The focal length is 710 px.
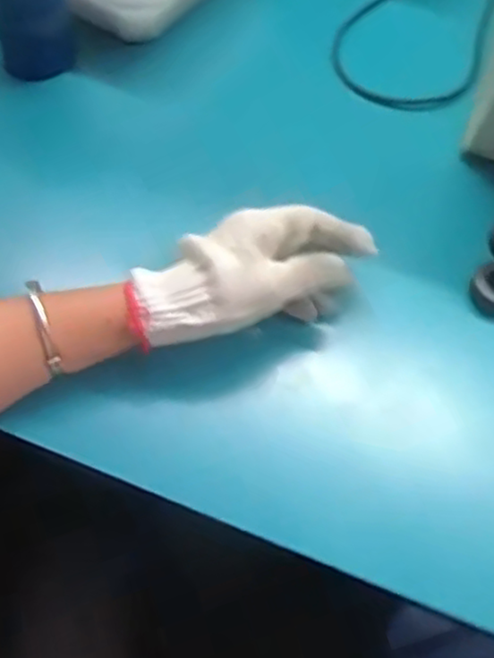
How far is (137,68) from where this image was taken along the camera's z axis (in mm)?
632

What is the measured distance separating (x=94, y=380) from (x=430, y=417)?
0.226m

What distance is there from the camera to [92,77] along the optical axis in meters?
0.619

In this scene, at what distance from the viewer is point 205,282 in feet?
1.383

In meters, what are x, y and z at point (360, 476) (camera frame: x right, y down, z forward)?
(0.074, 0.097, 0.484)

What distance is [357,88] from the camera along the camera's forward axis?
2.007 ft

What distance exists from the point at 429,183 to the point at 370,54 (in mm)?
141

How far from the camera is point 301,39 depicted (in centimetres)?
63.0

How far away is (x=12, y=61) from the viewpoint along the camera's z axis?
601mm

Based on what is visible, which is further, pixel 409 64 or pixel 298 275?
pixel 409 64

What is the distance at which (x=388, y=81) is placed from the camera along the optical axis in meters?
0.610

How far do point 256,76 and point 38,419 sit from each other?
14.77 inches

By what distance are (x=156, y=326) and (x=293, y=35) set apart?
14.01 inches

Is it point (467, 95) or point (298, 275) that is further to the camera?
point (467, 95)

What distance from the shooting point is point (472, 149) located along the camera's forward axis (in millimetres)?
563

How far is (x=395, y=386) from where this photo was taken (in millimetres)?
500

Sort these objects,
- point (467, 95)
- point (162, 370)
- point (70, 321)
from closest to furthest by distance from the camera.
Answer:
point (70, 321) → point (162, 370) → point (467, 95)

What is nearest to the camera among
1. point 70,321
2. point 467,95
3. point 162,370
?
point 70,321

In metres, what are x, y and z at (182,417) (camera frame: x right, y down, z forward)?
(-0.043, 0.057, 0.467)

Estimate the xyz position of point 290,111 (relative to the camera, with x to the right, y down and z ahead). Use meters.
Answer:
(0.039, -0.199, 0.632)

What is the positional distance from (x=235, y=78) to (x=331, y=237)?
25.9cm

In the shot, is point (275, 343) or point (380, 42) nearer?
point (275, 343)

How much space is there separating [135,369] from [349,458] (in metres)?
0.156
